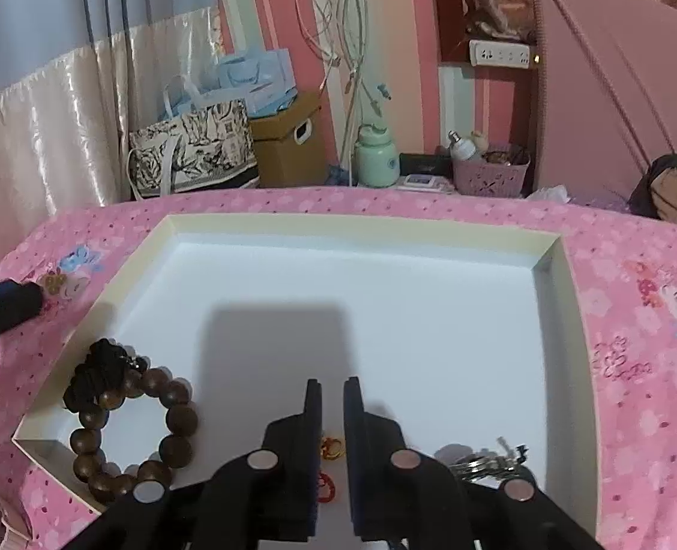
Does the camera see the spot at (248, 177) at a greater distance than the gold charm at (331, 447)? Yes.
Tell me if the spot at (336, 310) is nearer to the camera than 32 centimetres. Yes.
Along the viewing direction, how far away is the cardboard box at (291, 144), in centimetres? About 78.5 centimetres.
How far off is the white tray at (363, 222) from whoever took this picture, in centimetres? About 26.5 centimetres.
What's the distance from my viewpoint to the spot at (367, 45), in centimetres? About 77.1 centimetres.
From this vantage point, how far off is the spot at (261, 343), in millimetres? About 232 millimetres.
